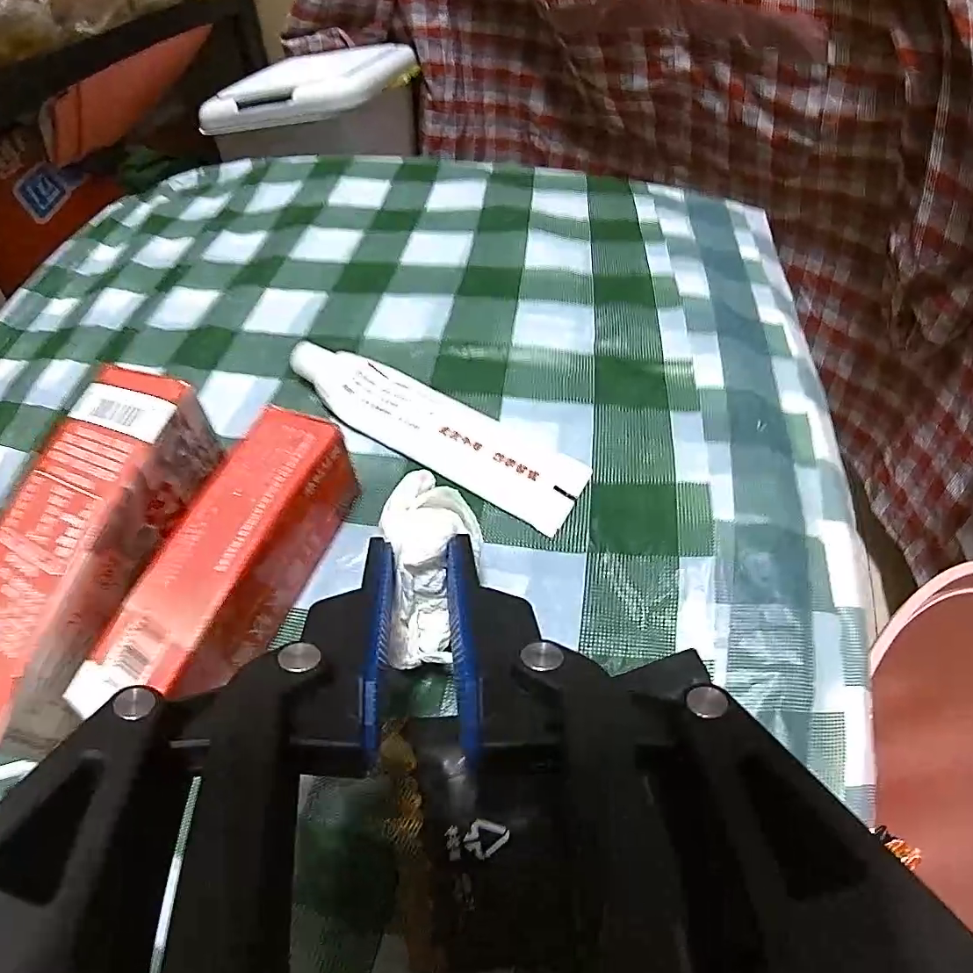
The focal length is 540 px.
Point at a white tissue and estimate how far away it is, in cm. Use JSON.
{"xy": [420, 516], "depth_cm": 12.5}
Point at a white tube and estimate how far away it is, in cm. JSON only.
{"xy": [425, 425], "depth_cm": 18.3}
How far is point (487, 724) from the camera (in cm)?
6.8
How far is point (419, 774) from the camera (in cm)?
11.2
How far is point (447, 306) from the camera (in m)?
0.229
